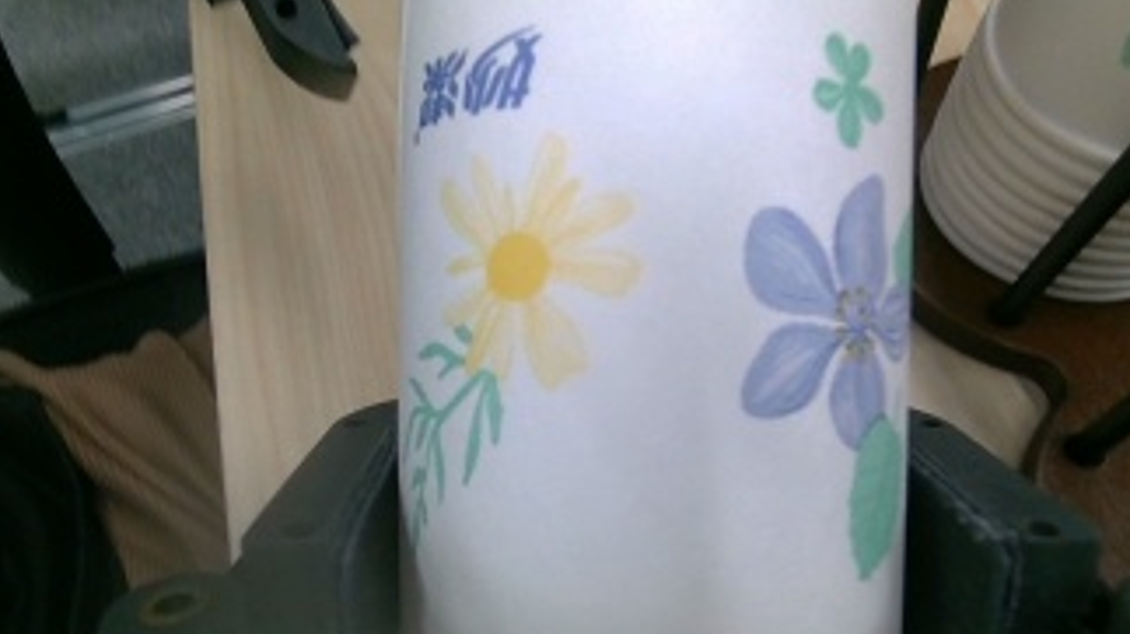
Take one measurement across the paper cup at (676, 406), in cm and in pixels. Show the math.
Actual size ≈ 4.1 cm
Edges: (404, 406), (904, 406)
Size in pixels = 904 − 404 = 500 px
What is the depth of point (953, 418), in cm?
18.8
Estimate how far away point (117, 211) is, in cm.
112.1
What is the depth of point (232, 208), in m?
0.24
